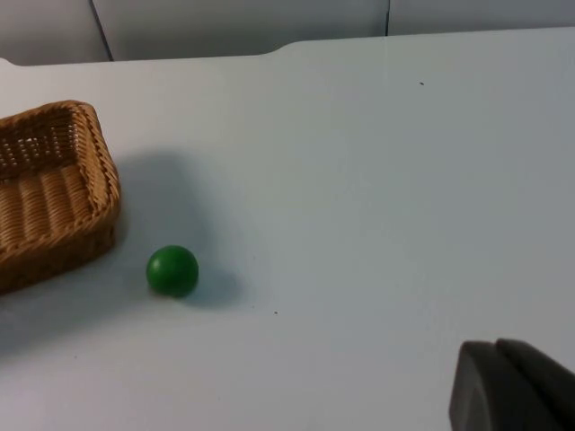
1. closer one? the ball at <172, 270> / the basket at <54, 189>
The ball
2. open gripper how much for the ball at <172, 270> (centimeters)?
4.4 centimeters
